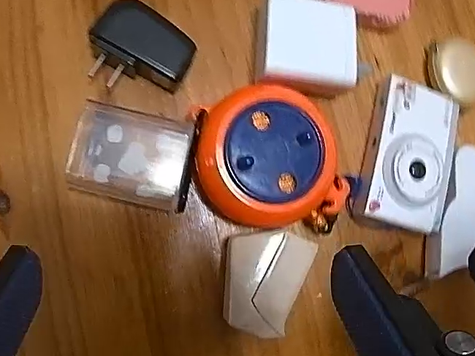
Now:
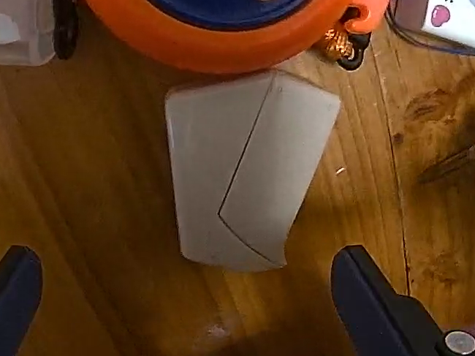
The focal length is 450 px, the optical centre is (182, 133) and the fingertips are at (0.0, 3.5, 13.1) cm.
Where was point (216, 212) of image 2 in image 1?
[251, 299]
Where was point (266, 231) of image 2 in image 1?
[275, 315]
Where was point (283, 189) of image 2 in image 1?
[286, 292]
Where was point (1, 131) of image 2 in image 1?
[129, 244]
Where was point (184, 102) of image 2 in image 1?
[240, 240]
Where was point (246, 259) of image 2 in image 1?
[263, 329]
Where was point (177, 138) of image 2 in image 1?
[234, 258]
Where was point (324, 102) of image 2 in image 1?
[310, 247]
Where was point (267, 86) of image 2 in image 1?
[281, 235]
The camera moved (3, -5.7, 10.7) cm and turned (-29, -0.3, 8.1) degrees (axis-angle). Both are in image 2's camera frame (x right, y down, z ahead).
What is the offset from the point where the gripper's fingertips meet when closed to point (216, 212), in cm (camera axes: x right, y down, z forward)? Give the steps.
In image 1: (251, 299)
Lens distortion: too large to triangulate
Estimated depth: about 12.1 cm
Right of the camera = (x - centre x) * depth / focal length = (216 - 182) * 12.1 / 450 = 0.9 cm
Down from the camera = (y - centre y) * depth / focal length = (212 - 133) * 12.1 / 450 = 2.1 cm
From the fingertips = (right, down, depth) - fingertips = (0.9, 2.1, 12.1) - (0.0, 3.5, 13.1) = (0.9, -1.4, -1.0) cm
Between the fingers? maybe
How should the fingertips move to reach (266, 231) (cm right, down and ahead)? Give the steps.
In image 1: (275, 315)
Lens distortion: too large to triangulate
Estimated depth: about 12.3 cm
Right of the camera = (x - centre x) * depth / focal length = (266 - 182) * 12.3 / 450 = 2.3 cm
Down from the camera = (y - centre y) * depth / focal length = (231 - 133) * 12.3 / 450 = 2.7 cm
From the fingertips = (right, down, depth) - fingertips = (2.3, 2.7, 12.3) - (0.0, 3.5, 13.1) = (2.3, -0.8, -0.8) cm
Between the fingers? maybe
